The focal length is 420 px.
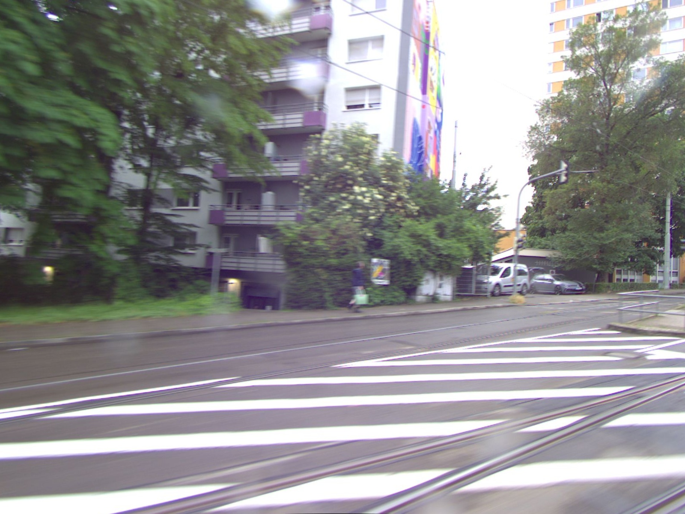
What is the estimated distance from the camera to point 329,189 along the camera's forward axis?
17.8m

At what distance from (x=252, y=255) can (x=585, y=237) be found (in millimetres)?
21980

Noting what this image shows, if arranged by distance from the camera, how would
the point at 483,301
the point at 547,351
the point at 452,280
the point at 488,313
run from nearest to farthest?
the point at 547,351 → the point at 488,313 → the point at 483,301 → the point at 452,280

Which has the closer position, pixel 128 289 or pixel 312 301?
pixel 312 301

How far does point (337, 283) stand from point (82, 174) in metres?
8.73

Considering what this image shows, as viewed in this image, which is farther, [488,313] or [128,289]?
[128,289]

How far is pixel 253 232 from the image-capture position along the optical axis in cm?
2595

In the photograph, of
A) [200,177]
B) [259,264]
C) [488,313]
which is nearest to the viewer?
[488,313]

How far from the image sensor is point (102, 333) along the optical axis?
947 centimetres

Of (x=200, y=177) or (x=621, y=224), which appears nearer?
(x=200, y=177)

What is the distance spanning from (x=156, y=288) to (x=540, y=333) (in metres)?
16.2

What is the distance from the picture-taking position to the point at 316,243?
15.0 meters

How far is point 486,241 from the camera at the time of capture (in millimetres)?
20439

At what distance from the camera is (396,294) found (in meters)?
17.7

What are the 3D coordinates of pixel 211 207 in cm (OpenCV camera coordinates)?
(-803, -288, 2584)

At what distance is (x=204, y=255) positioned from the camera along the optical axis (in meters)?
25.7

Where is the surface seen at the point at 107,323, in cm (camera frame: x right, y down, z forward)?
(-589, 159, 1051)

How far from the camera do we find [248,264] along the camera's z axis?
2478 centimetres

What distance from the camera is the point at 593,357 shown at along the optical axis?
23.8ft

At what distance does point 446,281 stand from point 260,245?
11.0 meters

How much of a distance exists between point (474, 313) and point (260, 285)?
15.1m

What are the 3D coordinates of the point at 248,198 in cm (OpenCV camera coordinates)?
(-585, -346, 2622)

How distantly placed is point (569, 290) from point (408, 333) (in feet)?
68.4
